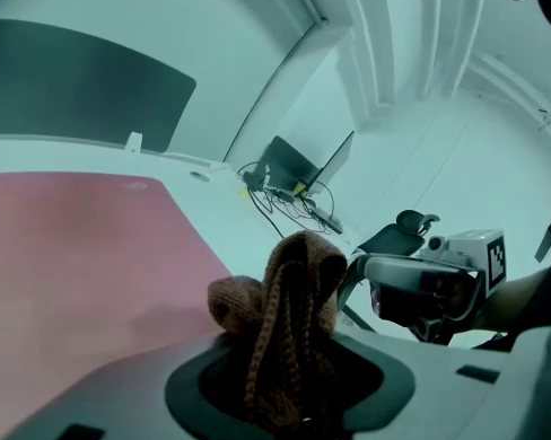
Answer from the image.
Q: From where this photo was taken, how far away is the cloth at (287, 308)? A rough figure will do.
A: 8 centimeters.
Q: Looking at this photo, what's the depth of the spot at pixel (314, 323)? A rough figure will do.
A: 8 centimeters.
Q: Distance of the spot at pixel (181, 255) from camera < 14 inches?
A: Yes.
